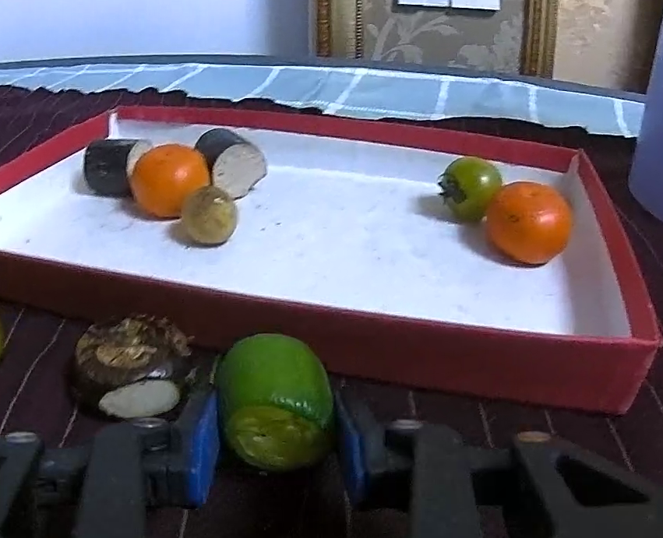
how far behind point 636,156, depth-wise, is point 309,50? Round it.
Depth difference is 54 cm.
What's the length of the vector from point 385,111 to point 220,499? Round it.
I'd say 41 cm.
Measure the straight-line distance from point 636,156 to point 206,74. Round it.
45 cm or so.
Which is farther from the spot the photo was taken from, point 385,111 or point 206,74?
Point 206,74 is farther.
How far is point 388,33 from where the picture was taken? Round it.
The camera is 89 cm from point 388,33.
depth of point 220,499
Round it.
16 cm, roughly.
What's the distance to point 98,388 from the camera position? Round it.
Looks like 18 cm.
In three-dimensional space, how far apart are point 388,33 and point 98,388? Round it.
They're about 84 cm apart.
